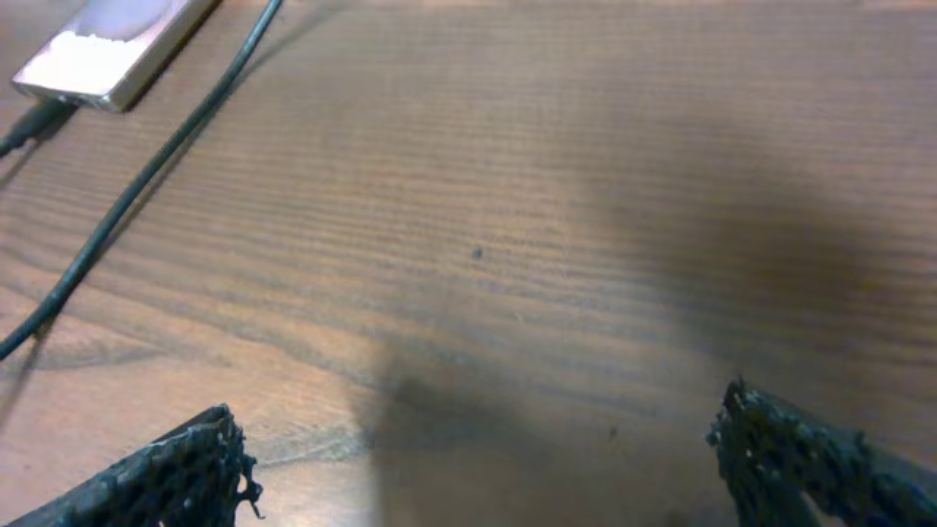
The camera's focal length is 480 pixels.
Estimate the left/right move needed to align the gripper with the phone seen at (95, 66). The left/right gap between the gripper fingers and the phone seen at (95, 66) measures 17.8 cm to the left.
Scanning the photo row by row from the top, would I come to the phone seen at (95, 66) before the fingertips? Yes.
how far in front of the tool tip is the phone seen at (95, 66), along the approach The forward distance from the fingertips along the tool axis to the phone seen at (95, 66) is 17.0 cm.
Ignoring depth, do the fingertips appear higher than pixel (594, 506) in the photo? Yes.
